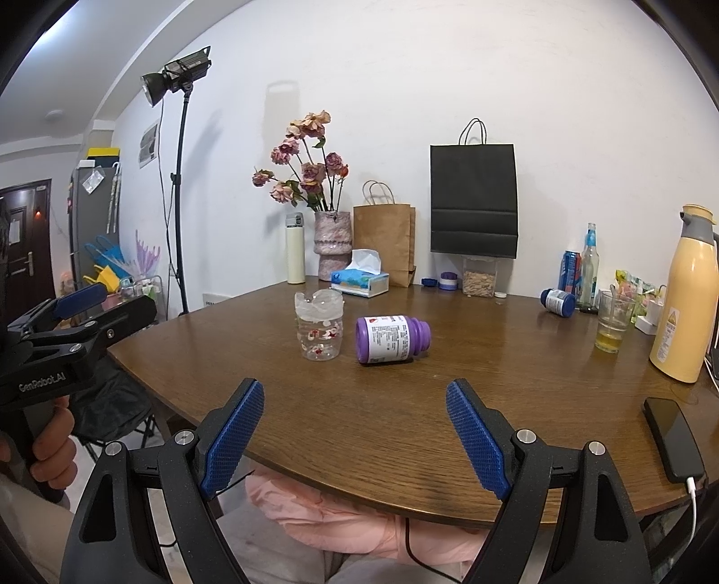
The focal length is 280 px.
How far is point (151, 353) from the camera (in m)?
0.376
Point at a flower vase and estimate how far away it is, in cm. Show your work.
Pixel: (333, 226)
Edges: (314, 246), (351, 246)
Apparent size = 351 - 314 = 37 px
Actual size ~ 12.5 cm
Depth = focal length * actual size / apparent size = 280 * 12.5 / 37 = 94.6 cm
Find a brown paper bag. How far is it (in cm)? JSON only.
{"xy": [383, 226], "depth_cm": 86.5}
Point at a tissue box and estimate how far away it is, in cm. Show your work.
Pixel: (358, 282)
Edges: (331, 279), (388, 286)
Apparent size = sqrt((388 - 331)**2 + (286 - 279)**2) = 57 px
Actual size ~ 16.1 cm
Depth = focal length * actual size / apparent size = 280 * 16.1 / 57 = 79.1 cm
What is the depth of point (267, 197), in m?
1.091
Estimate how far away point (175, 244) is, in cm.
146.7
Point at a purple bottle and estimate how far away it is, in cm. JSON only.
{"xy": [383, 339], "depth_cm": 35.2}
